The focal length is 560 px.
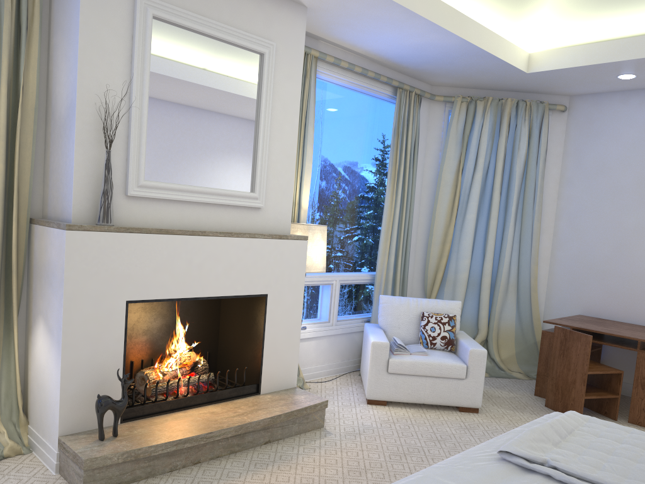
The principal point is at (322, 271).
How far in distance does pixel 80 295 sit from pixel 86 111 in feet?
2.73

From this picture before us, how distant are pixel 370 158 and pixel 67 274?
2.81m

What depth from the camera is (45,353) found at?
8.63 feet

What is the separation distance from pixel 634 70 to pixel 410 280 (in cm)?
237

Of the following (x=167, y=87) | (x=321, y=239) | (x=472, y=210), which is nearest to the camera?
(x=167, y=87)

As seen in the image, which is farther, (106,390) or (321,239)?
(321,239)

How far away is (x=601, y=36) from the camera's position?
13.3 ft

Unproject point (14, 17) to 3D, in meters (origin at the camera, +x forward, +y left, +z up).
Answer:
(2.56, 1.42, 1.17)

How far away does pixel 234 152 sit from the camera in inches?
122

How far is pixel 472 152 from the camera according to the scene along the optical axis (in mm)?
4916

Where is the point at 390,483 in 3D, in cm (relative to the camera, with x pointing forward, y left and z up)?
(271, -33, -102)

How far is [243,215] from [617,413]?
9.68 ft

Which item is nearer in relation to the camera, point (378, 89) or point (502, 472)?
point (502, 472)

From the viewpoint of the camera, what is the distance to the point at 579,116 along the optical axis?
16.0 feet

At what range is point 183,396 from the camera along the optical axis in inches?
120

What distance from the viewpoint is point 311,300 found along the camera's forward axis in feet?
14.0

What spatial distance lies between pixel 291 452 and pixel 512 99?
12.1 ft

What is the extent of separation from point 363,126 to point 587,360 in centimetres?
242

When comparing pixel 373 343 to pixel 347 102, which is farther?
pixel 347 102

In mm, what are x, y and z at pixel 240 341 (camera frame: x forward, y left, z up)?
(3469, 507, -435)

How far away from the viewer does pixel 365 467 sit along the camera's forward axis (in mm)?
2854

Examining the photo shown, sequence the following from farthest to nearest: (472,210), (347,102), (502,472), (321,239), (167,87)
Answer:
(472,210) > (347,102) > (321,239) > (167,87) > (502,472)

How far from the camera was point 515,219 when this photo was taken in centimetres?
493
